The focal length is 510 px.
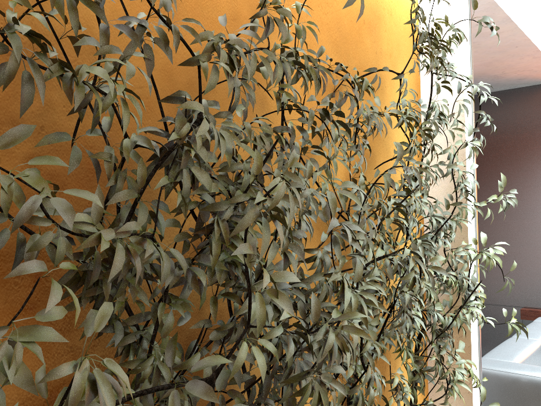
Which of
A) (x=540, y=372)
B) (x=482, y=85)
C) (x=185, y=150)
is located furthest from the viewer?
(x=540, y=372)

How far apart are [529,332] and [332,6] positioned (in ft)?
10.5

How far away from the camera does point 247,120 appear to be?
1804 mm

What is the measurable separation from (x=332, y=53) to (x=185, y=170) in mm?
1310

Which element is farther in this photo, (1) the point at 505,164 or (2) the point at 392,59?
(1) the point at 505,164

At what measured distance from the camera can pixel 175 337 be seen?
3.33ft

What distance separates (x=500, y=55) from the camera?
4.47 metres

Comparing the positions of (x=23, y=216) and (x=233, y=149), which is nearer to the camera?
(x=23, y=216)

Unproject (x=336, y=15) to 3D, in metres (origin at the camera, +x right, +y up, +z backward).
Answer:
(0.29, 0.83, -2.29)

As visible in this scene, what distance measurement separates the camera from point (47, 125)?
1242 mm

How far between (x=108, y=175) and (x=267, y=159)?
44cm

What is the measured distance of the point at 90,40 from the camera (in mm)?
1069

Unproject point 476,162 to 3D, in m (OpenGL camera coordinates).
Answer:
(2.37, 0.47, -5.88)

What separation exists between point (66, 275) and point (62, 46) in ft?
1.71

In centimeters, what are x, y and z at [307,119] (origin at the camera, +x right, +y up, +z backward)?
(10, 24, -146)

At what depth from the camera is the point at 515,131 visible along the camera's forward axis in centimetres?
562

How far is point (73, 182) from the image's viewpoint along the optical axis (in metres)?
1.29

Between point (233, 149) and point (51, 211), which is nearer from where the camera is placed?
point (51, 211)

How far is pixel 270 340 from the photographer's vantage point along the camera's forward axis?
1.44 meters

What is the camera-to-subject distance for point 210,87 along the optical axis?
1.18 m

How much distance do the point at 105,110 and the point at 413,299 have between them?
3.87ft

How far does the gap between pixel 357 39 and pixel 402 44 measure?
0.51 metres

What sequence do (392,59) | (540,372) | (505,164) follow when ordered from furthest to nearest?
(505,164)
(540,372)
(392,59)
